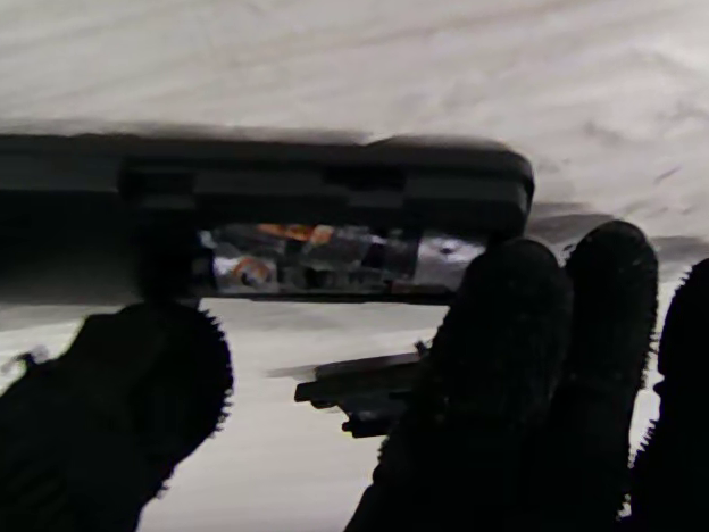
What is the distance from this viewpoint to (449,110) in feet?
0.273

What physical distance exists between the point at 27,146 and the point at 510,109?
66mm

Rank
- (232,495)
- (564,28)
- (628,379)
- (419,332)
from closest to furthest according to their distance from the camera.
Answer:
(564,28), (628,379), (419,332), (232,495)

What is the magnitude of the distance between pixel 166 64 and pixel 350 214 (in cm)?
2.9

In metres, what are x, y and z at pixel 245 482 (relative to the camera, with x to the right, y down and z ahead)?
(-0.046, 0.095, 0.281)

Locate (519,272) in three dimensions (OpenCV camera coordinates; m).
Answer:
(0.023, 0.001, 0.082)

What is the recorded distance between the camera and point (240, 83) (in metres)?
0.083

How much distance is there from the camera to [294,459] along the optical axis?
24.3 cm

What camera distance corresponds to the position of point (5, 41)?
0.268ft

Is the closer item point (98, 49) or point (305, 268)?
point (98, 49)

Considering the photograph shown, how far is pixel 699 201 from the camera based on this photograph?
0.092m

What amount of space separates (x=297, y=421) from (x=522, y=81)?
148mm

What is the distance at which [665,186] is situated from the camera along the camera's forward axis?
0.301 feet

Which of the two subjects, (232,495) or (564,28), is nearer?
(564,28)

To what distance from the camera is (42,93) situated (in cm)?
8.8

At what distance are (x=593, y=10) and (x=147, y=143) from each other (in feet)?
0.202

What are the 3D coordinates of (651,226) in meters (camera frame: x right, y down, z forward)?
(0.050, -0.007, 0.099)

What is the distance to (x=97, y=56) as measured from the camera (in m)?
0.082

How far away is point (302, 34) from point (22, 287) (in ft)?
0.210

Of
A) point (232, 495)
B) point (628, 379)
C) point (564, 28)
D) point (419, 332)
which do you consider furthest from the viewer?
point (232, 495)

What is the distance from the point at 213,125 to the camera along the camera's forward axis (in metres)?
0.090

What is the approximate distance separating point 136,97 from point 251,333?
70mm

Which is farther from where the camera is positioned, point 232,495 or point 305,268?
point 232,495
